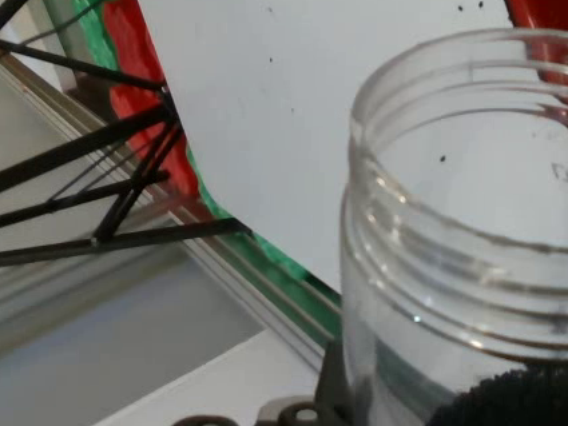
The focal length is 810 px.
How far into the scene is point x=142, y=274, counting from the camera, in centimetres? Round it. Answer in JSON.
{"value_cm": 108}
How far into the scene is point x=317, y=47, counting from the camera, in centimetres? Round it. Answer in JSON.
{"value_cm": 48}
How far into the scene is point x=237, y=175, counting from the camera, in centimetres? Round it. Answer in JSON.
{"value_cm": 72}
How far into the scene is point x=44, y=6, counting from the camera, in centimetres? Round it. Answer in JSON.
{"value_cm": 124}
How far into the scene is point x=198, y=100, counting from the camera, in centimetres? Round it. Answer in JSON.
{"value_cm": 73}
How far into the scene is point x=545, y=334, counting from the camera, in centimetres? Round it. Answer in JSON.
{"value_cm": 13}
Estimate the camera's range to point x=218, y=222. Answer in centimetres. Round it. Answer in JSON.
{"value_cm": 82}
